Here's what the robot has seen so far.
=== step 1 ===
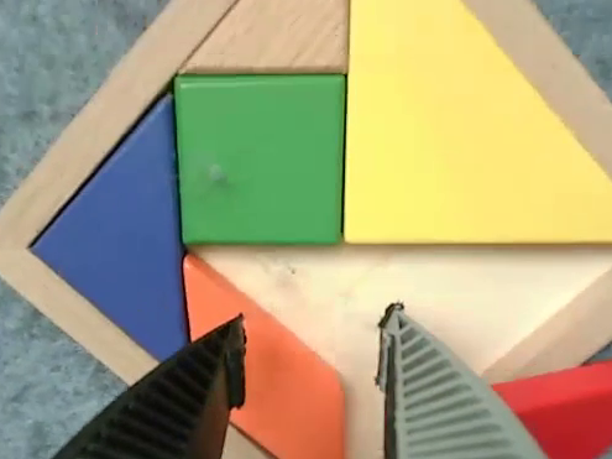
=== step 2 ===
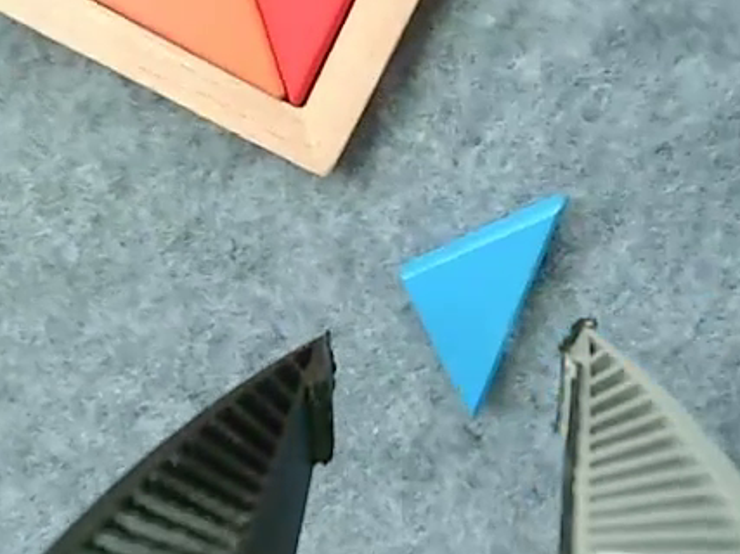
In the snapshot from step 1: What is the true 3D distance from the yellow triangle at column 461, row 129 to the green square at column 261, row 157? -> Roughly 0.042 meters.
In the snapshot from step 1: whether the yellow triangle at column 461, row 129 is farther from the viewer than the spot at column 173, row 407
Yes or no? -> Yes.
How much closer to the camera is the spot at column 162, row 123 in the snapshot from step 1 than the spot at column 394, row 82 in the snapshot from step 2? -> 0.031 meters.
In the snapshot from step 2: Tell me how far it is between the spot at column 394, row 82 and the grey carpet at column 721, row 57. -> Roughly 0.060 meters.
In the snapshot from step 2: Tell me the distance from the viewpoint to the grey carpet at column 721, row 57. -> Roughly 0.141 meters.
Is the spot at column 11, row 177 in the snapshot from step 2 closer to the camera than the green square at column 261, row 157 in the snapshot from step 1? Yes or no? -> No.
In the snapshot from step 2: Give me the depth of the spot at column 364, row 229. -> Roughly 0.156 meters.
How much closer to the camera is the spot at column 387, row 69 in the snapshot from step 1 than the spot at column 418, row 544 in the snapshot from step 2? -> 0.061 meters.
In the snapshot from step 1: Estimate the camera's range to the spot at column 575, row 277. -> Roughly 0.133 meters.
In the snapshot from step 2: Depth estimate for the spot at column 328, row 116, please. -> Roughly 0.142 meters.
